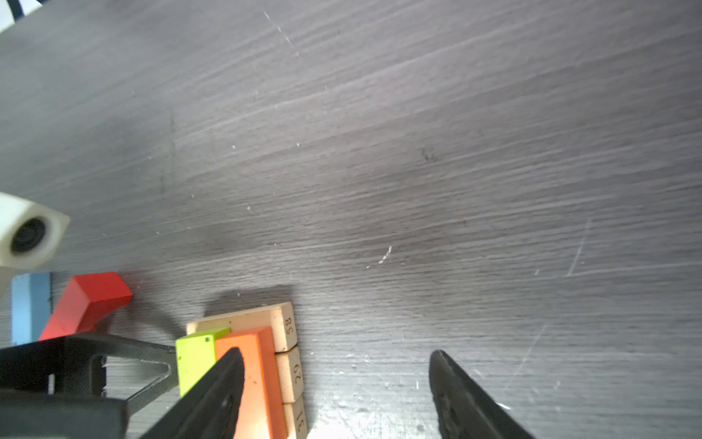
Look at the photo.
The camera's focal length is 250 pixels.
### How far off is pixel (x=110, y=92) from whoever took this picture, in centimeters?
Somewhere near 24.5cm.

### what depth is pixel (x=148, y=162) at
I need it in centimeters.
It's roughly 21.9cm from the lens.

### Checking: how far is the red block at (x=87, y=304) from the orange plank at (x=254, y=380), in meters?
roughly 0.183m

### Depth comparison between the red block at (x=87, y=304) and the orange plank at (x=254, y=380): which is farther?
I'd go with the red block.

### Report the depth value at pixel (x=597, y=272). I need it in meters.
Around 0.118m.

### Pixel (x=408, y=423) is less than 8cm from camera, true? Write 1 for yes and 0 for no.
0

